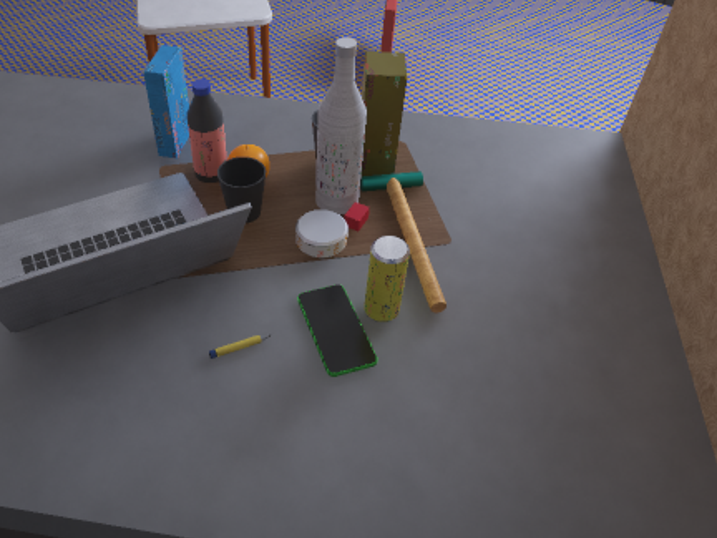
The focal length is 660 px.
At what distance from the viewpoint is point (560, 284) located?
1070 mm

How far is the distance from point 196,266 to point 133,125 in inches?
17.22

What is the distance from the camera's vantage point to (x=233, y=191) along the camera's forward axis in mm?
1050

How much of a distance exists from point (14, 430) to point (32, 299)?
17.1 centimetres

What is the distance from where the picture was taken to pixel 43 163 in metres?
1.188

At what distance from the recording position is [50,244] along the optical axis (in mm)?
1033

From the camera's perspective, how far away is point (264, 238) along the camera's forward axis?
1.093 m

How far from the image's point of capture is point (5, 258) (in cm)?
100.7

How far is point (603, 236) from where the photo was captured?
3.782 ft

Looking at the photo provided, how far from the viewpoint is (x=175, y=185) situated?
115.1cm

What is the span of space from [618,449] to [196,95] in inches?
31.81

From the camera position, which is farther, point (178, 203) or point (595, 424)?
point (178, 203)

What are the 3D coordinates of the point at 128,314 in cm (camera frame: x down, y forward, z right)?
(6.8, 96.7, -34.3)

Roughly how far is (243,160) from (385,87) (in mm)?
263

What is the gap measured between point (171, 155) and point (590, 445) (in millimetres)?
849

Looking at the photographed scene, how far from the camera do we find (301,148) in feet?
4.155

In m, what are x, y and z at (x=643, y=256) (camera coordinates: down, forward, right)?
(-0.021, 1.126, 0.462)

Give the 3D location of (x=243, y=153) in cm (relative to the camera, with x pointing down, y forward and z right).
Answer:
(-20.0, 113.2, -20.0)

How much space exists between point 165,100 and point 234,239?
1.106 feet
